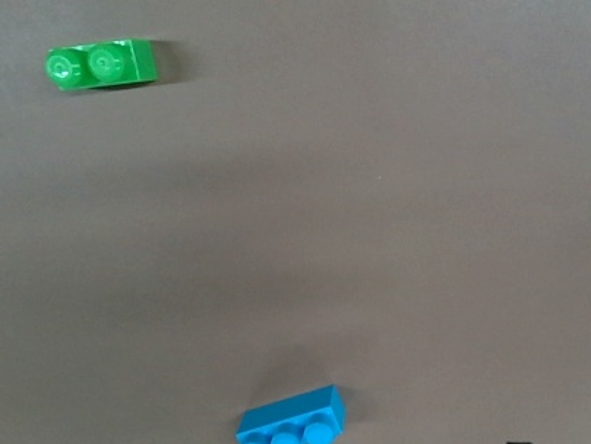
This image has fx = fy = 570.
Edge to edge, the green two-stud brick located at [119, 62] spans 29 mm.
The estimated depth of the green two-stud brick located at [119, 62] from the camera is 401 mm.
